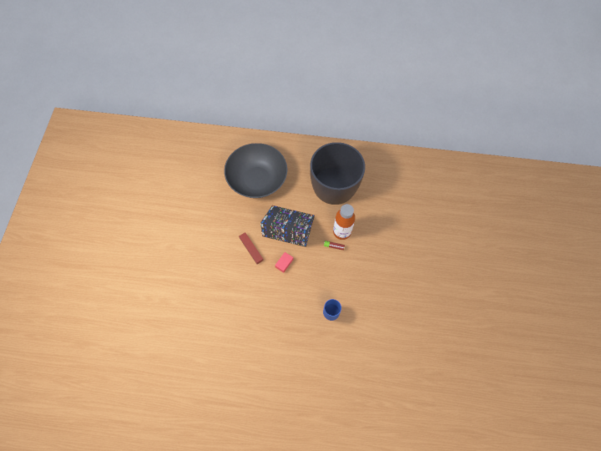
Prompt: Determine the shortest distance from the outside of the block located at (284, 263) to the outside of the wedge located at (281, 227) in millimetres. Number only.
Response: 31

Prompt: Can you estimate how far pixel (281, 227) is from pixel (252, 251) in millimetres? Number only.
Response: 105

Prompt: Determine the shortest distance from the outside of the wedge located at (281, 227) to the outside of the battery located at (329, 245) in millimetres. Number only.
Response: 41

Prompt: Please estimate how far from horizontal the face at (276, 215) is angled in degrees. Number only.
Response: 43

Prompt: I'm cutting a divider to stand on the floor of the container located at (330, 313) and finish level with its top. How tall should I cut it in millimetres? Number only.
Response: 40

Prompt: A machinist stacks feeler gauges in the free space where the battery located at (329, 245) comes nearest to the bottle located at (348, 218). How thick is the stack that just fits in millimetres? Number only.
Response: 14

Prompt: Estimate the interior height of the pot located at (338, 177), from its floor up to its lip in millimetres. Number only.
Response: 96

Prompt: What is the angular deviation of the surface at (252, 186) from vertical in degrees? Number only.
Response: 88

